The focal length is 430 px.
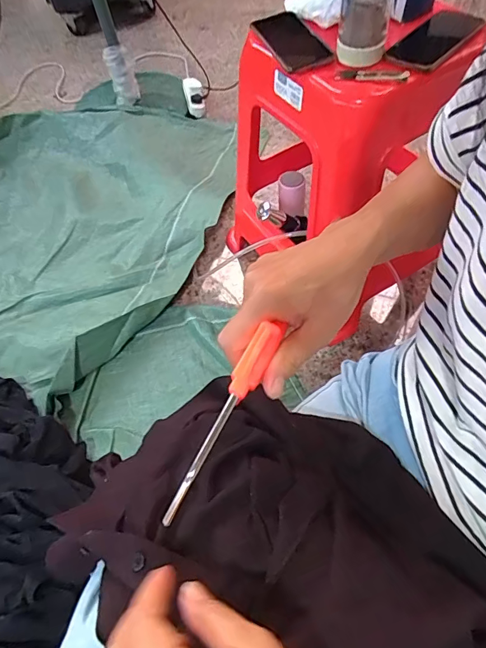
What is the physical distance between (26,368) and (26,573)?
1.440ft

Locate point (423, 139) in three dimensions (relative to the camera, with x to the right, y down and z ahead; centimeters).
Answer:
(26.7, -27.5, 63.7)

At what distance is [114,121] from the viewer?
1313 mm

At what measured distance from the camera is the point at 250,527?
309 mm

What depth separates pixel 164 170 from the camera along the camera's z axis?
1.195 metres

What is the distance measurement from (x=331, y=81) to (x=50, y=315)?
781 mm

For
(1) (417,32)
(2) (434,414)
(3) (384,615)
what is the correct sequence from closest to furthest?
(3) (384,615), (2) (434,414), (1) (417,32)

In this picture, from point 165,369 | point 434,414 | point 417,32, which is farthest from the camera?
point 165,369

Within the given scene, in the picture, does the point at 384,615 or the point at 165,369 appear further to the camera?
the point at 165,369

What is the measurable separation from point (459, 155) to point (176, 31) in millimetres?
1779

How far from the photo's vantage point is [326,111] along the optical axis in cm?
61.6

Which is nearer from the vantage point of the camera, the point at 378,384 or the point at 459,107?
the point at 459,107

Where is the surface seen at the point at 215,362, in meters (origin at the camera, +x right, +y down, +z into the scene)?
(-0.060, 0.082, 0.923)

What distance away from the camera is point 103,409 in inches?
34.69

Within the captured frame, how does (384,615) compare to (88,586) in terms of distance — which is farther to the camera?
(88,586)

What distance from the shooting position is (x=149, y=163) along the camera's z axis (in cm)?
119.8

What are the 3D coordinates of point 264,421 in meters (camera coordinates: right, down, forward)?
(0.020, 0.089, 0.392)

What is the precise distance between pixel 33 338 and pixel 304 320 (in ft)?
2.794

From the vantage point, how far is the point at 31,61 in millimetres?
1657

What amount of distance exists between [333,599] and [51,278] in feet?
3.320

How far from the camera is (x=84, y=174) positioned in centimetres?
126.0

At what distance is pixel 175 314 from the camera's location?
0.998m

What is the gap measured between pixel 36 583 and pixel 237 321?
0.580 m
